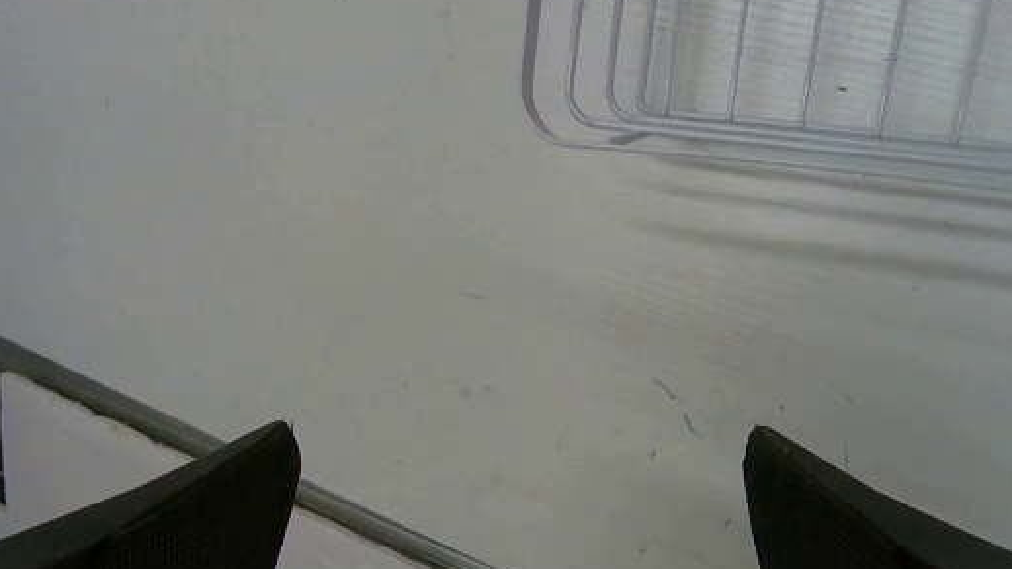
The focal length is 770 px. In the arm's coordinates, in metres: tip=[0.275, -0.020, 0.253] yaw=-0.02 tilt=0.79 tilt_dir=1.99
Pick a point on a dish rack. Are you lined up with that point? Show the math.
Dish rack: at (971, 32)
Spot straight below the gripper: (741, 306)
Error right in the picture ~ 0.088 m
Error up in the picture ~ 0.119 m
Picture right, in the arm's axes = (cos(yaw), sin(yaw)) = (cos(-0.02), sin(-0.02)) = (1.000, -0.020)
Picture up, in the arm's axes = (-sin(yaw), cos(yaw)) = (0.020, 1.000)
Move = error right * picture right + error up * picture up = 0.088 * (1.000, -0.020) + 0.119 * (0.020, 1.000) = (0.090, 0.117) m
Goal = tip + move = (0.275, -0.020) + (0.090, 0.117) = (0.365, 0.097) m
Length of the move = sqrt(0.090**2 + 0.117**2) = 0.148 m
Lined up (within 0.02 m)? 0.148 >= 0.02, so no
